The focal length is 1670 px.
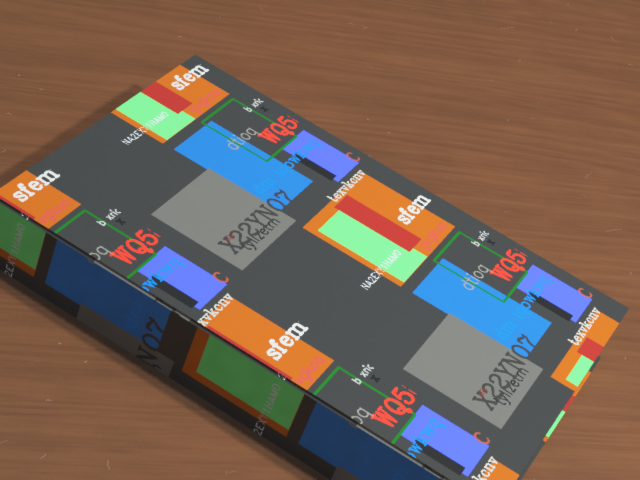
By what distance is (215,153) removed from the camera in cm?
62.5

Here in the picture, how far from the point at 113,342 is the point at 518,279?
0.155 m

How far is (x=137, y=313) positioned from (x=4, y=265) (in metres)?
0.054

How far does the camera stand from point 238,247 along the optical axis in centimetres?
58.7

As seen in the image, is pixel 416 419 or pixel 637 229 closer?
pixel 416 419

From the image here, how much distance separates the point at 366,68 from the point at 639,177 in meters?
0.134

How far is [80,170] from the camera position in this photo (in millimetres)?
592

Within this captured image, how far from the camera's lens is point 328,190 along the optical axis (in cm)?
63.0

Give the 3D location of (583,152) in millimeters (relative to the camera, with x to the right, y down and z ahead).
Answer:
(120, -40, 762)

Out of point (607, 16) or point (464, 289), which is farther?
point (607, 16)

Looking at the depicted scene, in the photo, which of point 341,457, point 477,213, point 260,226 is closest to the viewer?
point 341,457

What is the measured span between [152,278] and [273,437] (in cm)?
6.7

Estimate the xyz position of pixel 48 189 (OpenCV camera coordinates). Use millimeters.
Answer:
(-94, -17, 578)

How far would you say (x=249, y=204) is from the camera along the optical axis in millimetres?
608

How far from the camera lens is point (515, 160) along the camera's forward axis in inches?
29.10

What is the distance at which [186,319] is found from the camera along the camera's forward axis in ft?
1.807

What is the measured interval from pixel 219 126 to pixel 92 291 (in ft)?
0.340

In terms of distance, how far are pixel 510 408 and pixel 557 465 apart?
0.134ft

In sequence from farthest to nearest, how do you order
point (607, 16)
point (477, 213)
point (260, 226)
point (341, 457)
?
1. point (607, 16)
2. point (477, 213)
3. point (260, 226)
4. point (341, 457)

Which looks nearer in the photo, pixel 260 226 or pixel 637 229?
pixel 260 226

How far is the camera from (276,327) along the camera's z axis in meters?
0.560

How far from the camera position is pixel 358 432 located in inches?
21.17

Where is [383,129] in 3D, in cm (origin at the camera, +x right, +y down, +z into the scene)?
(2.7, -4.8, 72.5)
